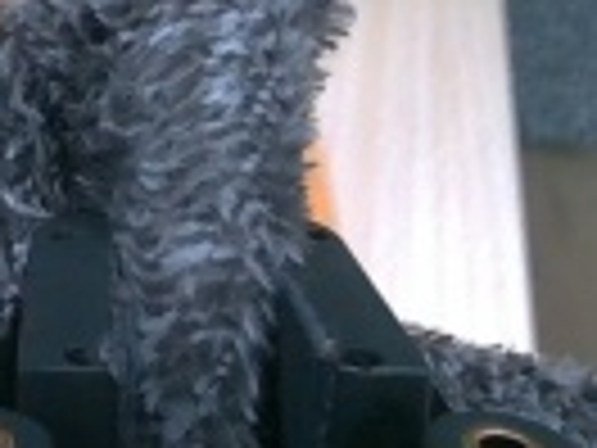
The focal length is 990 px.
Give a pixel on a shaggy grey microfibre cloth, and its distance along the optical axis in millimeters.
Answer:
[151, 133], 89 millimeters

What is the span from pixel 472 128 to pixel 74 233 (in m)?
0.17

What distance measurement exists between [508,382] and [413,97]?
0.533 ft

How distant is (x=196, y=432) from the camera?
0.272ft

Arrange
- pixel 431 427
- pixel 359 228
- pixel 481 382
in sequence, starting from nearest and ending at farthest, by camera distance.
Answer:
pixel 431 427 < pixel 481 382 < pixel 359 228

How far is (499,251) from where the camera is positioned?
0.23 m

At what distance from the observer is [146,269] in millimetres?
87

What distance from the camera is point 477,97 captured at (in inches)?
10.14

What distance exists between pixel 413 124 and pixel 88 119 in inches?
6.47

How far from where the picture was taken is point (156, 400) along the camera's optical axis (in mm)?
84

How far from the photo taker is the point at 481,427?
7.7cm

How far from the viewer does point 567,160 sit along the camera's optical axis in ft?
1.23

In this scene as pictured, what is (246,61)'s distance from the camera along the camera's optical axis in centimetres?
9.0

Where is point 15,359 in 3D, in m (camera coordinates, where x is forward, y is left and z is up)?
(0.081, 0.024, -0.012)

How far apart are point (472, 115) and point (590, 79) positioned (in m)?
1.01

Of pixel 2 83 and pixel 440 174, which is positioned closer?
pixel 2 83

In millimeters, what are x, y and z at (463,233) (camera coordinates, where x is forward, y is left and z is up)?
(230, -35, -2)

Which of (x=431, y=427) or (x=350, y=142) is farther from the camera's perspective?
(x=350, y=142)
